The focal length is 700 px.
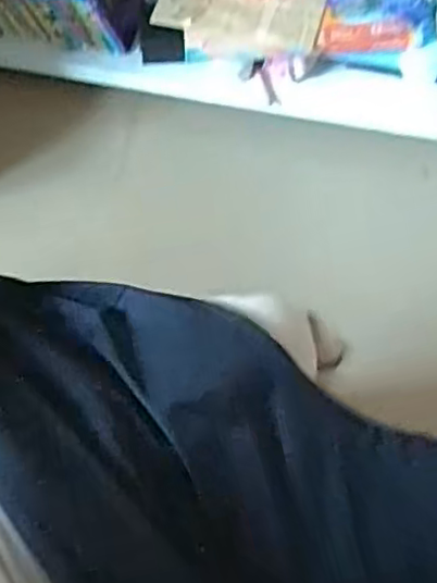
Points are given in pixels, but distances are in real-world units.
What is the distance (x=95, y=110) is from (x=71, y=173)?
0.107m

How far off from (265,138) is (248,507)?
75.0cm

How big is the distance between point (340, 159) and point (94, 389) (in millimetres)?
730

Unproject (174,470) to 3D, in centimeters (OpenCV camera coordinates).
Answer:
(-2.7, 10.5, 41.8)

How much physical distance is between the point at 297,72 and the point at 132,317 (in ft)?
2.188

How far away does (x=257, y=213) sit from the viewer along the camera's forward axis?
1.078 metres

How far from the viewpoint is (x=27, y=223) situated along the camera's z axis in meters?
1.098

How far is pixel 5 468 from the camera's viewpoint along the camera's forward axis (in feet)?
1.322

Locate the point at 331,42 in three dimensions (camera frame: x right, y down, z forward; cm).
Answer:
(15.3, -34.5, 95.7)

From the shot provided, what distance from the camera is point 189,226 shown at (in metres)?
1.092

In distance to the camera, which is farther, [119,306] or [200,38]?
[200,38]

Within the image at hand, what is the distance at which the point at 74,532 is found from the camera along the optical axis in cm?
39.9

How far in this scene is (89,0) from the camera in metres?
0.989

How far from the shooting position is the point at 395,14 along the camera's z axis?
968 mm

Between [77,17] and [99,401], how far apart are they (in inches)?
29.90

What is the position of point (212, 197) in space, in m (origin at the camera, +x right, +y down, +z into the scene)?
(-0.011, -0.150, 1.089)

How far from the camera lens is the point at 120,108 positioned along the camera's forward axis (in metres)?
1.082

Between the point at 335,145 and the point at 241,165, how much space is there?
145 mm

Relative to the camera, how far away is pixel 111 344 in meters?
0.459
